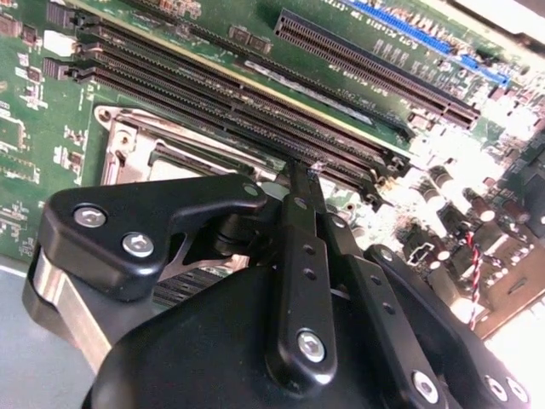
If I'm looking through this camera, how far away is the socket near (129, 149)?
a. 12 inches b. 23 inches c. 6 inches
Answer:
c. 6 inches
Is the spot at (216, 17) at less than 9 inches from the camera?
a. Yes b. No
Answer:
a. Yes
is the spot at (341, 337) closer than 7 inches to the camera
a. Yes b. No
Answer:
a. Yes
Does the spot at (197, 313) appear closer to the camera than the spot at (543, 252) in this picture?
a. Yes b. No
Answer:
a. Yes
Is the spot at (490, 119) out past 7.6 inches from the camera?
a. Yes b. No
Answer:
b. No
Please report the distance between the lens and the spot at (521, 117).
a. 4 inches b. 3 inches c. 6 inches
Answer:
c. 6 inches
